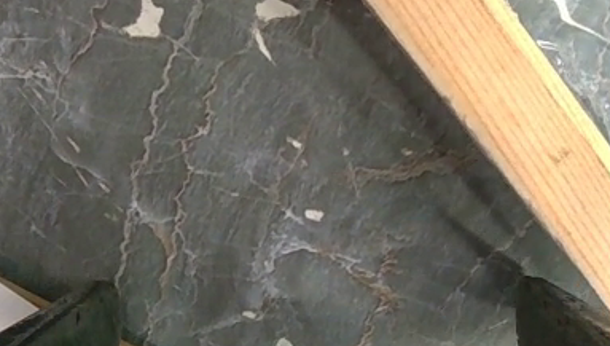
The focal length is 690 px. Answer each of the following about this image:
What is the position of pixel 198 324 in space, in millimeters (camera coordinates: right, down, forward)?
(-24, 34, 153)

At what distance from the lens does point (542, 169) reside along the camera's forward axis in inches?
5.00

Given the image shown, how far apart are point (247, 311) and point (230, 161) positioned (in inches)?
1.35

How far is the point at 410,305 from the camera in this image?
15.0 centimetres

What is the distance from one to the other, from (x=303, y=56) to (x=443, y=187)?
0.129 ft

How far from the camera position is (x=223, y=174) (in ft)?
0.47

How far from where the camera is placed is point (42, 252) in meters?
0.15

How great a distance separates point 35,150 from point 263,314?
5.9 cm

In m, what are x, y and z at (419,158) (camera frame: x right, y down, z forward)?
(0.024, -0.003, 0.142)

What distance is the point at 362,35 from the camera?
136 millimetres

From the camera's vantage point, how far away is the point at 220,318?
152 millimetres

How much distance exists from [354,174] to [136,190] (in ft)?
0.15

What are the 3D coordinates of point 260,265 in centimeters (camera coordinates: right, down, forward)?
(-1.0, 2.0, 14.9)

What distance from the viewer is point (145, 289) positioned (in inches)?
5.95

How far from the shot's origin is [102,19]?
0.14 metres

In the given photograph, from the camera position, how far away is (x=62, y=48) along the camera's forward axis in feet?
0.45

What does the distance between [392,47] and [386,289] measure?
2.04 inches
